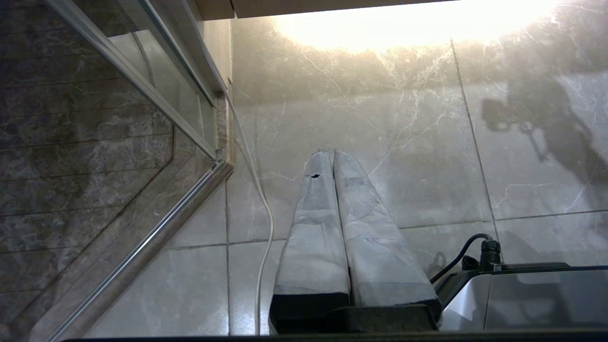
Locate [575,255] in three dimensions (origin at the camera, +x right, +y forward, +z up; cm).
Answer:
(58.2, 63.4, -16.1)

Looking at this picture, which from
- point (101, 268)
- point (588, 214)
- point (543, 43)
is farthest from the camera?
point (543, 43)

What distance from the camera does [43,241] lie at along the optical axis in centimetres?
62.1

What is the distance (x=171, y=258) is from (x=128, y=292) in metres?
0.101

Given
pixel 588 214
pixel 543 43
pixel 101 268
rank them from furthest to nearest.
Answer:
pixel 543 43
pixel 588 214
pixel 101 268

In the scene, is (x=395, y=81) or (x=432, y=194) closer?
(x=432, y=194)

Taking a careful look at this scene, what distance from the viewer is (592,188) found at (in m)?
0.667

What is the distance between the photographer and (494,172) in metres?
0.683

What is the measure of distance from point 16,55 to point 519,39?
1.242 m

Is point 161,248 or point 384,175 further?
point 384,175

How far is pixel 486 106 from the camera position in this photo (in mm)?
722

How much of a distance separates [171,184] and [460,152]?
646mm

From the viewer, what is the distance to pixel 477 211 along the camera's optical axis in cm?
66.2

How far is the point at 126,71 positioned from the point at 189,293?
0.450 metres

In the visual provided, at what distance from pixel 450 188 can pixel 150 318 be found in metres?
0.676

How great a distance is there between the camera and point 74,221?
62.9 cm

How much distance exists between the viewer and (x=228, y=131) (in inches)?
27.10

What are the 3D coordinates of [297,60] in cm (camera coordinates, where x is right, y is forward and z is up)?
(-0.6, 76.8, 29.9)

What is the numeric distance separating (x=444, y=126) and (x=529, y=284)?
1.347ft

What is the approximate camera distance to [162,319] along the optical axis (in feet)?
1.955

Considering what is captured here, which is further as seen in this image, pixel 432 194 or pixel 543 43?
pixel 543 43

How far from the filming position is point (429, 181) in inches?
26.83

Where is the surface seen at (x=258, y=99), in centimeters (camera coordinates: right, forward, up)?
(-10.1, 74.5, 19.4)
